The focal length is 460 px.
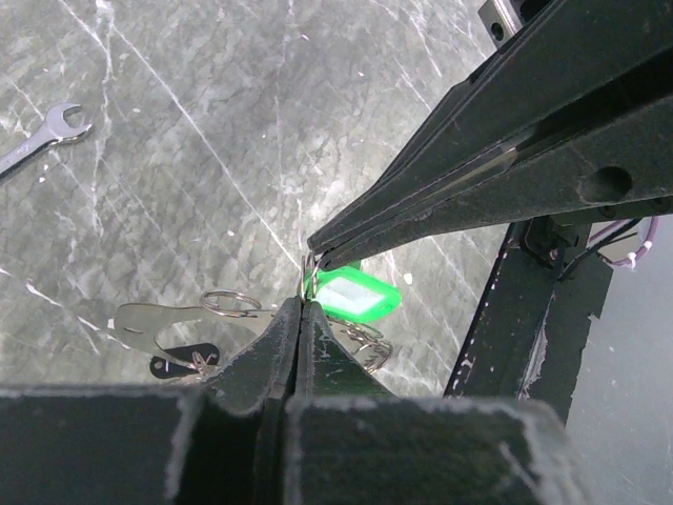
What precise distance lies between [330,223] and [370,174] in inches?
12.17

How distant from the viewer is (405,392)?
1.235ft

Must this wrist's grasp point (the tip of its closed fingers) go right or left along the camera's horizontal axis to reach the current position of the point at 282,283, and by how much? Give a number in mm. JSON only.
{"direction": "left", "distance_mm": 34}

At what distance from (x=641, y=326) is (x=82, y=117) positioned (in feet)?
1.884

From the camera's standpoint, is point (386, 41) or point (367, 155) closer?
point (367, 155)

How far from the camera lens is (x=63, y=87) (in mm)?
358

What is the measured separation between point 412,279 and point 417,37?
0.941 feet

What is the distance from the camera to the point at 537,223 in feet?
1.547

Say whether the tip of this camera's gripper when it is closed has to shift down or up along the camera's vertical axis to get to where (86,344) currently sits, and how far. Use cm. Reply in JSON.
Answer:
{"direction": "down", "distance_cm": 4.5}

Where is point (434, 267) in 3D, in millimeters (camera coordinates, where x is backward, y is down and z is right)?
(-424, 14, 91)

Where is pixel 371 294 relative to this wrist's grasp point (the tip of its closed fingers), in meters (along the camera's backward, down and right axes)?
(-0.021, -0.003, 0.023)

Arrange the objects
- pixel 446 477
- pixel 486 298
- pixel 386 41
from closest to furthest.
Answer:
pixel 446 477
pixel 486 298
pixel 386 41

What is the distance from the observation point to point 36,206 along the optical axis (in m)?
0.324

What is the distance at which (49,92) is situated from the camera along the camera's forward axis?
354mm

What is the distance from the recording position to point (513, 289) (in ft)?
1.459

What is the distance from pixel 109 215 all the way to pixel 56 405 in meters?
0.345

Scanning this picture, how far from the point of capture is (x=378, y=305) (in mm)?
174

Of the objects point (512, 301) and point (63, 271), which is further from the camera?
point (512, 301)

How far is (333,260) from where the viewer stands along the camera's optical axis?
13.7 cm

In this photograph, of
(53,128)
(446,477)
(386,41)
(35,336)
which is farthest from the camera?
(386,41)

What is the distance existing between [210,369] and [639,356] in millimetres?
429

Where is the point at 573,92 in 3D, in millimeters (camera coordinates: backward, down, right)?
(-90, -32, 47)

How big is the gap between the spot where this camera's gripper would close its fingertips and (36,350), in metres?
0.246

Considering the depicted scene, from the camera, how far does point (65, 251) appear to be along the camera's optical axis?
0.321 m

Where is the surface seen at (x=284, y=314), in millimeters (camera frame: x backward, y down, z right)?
(-127, 17, -15)

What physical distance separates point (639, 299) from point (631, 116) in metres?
0.499

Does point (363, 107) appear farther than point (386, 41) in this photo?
No
